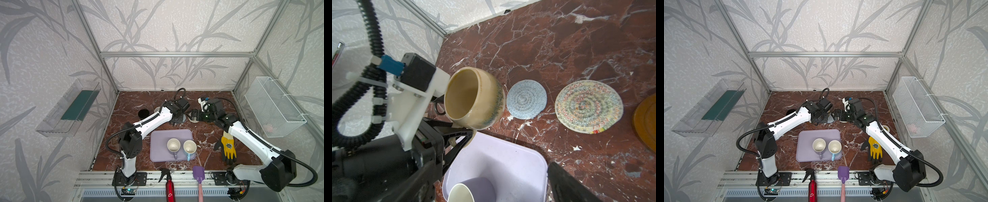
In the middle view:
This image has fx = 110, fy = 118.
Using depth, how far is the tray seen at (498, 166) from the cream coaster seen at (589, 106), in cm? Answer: 24.7 centimeters
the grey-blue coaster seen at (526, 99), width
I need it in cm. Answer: 10.8 centimeters
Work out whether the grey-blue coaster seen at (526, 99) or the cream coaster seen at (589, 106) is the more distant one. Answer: the grey-blue coaster
